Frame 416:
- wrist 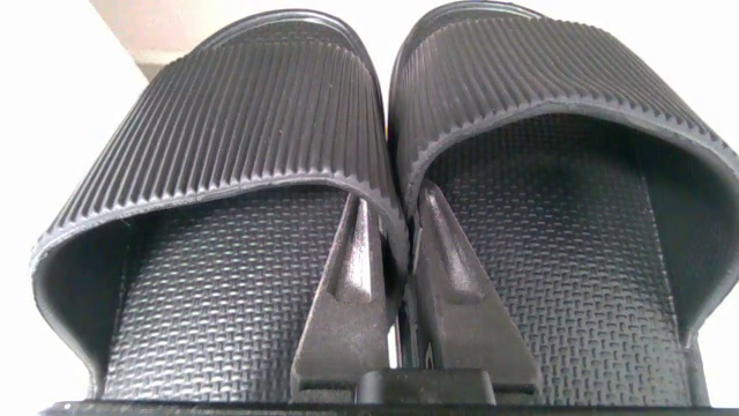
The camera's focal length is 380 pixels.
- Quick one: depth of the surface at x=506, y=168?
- About 15.3 cm from the camera.
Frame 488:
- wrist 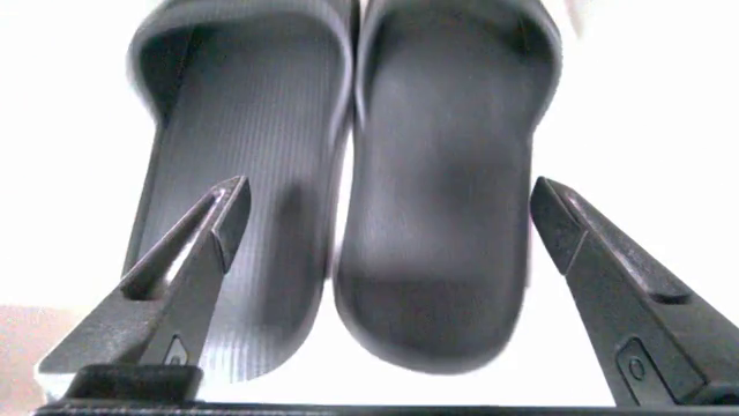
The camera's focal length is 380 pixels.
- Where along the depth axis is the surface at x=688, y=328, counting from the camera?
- 6.9 cm from the camera.
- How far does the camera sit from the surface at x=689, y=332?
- It's about 6.9 cm away.
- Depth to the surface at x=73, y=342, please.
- It's roughly 6.5 cm from the lens.
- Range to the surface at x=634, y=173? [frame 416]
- 14.8 cm, roughly.
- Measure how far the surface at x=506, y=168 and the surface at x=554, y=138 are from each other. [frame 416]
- Just about 2.4 cm.
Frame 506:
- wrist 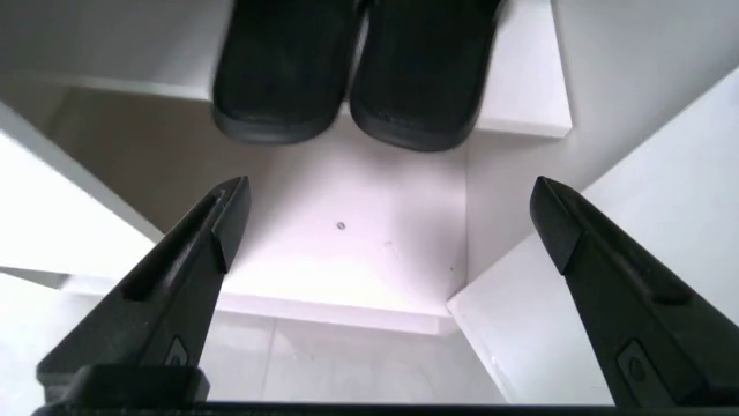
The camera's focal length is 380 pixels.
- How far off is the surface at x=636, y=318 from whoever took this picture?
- 7.7 cm.
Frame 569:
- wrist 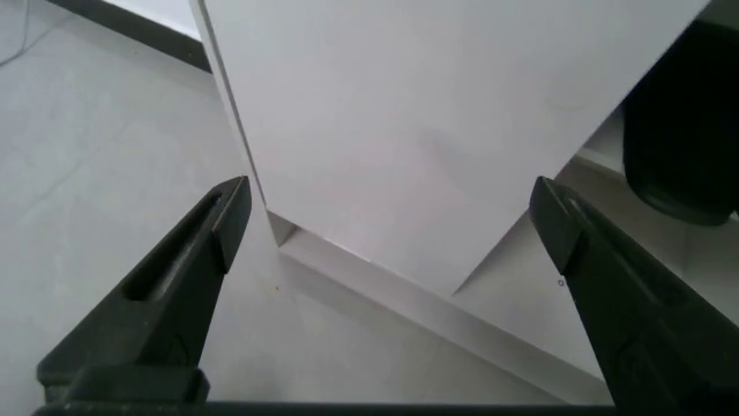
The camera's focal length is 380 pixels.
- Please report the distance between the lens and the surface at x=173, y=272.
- I'd estimate 8.2 cm.
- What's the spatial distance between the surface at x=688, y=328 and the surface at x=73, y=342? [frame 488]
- About 11.1 cm.
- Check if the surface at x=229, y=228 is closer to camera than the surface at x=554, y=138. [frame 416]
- Yep
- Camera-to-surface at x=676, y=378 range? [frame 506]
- Its depth is about 6.8 cm.
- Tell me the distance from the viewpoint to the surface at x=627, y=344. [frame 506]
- I'd say 8.1 cm.
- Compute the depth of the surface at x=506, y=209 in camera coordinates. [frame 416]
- Estimated at 14.6 cm.
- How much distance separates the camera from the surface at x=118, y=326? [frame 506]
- Maybe 6.7 cm.
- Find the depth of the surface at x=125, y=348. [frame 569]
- I'd estimate 6.2 cm.
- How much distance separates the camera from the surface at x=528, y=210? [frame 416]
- 14.6 cm or so.
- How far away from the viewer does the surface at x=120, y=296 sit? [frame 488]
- Maybe 7.4 cm.
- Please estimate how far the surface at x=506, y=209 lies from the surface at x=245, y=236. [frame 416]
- Around 9.8 cm.
